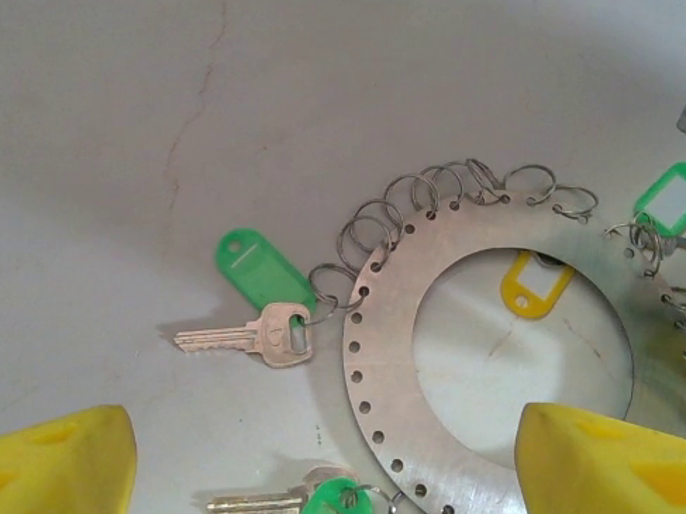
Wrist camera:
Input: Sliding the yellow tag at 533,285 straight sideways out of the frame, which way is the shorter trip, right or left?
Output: right
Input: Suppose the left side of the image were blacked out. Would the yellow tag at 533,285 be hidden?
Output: no
